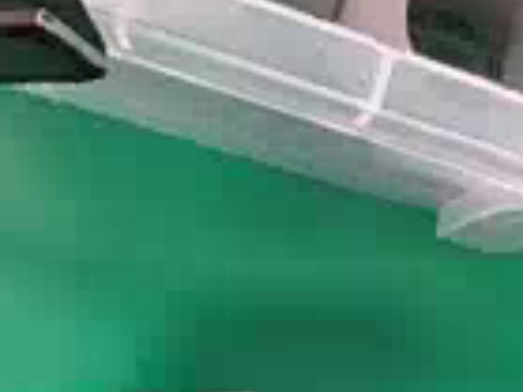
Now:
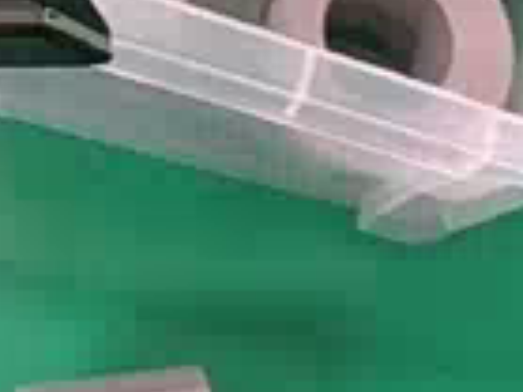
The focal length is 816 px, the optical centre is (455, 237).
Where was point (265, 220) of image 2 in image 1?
[336, 218]
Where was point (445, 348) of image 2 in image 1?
out of view
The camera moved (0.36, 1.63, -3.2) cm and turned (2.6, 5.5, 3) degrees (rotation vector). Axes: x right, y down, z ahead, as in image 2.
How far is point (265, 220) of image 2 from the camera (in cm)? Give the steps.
In image 1: (336, 218)
Lens distortion: small
With the camera's turn undone = (336, 218) rotated by (-2.6, -5.5, -3) degrees = (255, 263)
Shift in y = 263 - 220 = 43 px
Pixels from centre = 263 - 237 = 26 px
Depth = (focal length * move down - pixels from centre * move ahead) / shift = (816 * 1.63 - 26 * (-3.2)) / 43 = (1330.08 - (-83.2)) / 43 = 1413.28 / 43 = 32.9 cm
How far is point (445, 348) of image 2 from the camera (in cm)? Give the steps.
In image 1: out of view, so can't triangulate
Depth by eye ~ 34.2 cm
